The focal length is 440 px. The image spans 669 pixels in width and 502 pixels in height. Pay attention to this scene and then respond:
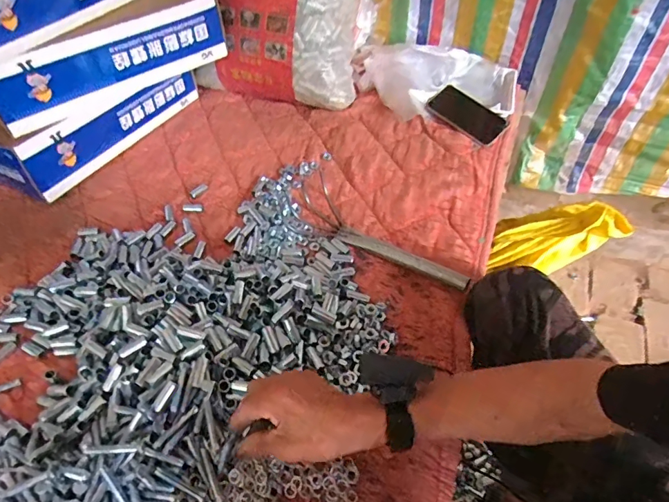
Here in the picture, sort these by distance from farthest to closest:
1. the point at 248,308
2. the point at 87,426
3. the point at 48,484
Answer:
the point at 248,308, the point at 87,426, the point at 48,484

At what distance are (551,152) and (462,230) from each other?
486 millimetres

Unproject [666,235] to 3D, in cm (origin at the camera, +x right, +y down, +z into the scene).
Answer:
(82.7, -3.9, 110.0)

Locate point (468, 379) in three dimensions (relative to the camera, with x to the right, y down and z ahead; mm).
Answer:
(133, 127, 437)

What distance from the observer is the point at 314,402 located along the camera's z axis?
42.3 cm

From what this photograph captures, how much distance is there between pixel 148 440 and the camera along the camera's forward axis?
0.456m

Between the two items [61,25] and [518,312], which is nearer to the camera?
[518,312]

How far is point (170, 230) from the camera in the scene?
0.696 metres

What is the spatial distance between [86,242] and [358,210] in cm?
42.6

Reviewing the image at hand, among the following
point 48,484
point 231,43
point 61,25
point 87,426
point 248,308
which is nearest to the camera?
point 48,484

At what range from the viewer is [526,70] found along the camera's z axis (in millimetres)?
975

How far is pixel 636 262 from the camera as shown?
3.872ft

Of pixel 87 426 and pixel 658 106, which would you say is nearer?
pixel 87 426

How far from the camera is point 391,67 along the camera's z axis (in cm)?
91.8

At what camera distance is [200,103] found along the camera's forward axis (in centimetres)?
90.3

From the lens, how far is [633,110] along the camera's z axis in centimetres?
88.1

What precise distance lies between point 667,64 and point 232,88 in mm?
813

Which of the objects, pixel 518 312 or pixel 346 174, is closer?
pixel 518 312

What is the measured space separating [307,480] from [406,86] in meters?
0.681

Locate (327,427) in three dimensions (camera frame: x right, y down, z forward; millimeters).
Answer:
(-6, 164, 410)

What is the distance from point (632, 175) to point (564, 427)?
0.774 m

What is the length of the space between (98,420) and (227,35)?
2.141 feet

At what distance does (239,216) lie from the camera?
715 mm
